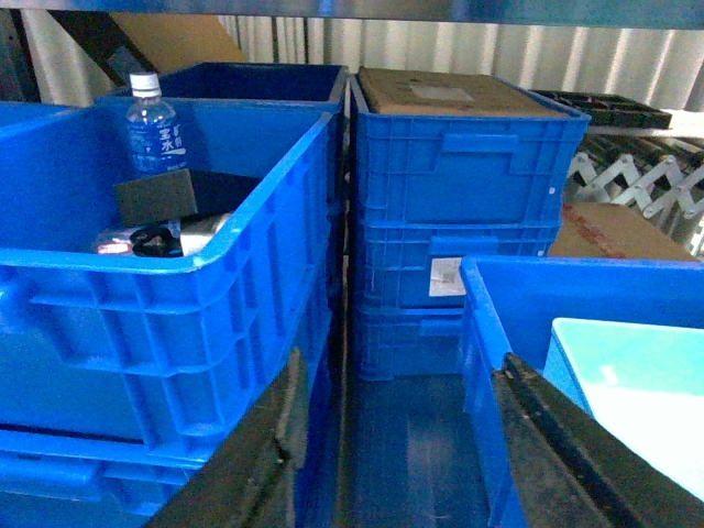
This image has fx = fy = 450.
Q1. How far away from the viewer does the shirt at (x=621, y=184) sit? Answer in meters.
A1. No shirt visible

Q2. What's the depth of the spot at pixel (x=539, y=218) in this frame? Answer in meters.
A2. 0.671

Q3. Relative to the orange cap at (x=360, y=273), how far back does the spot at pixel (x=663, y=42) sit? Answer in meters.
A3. Not in frame

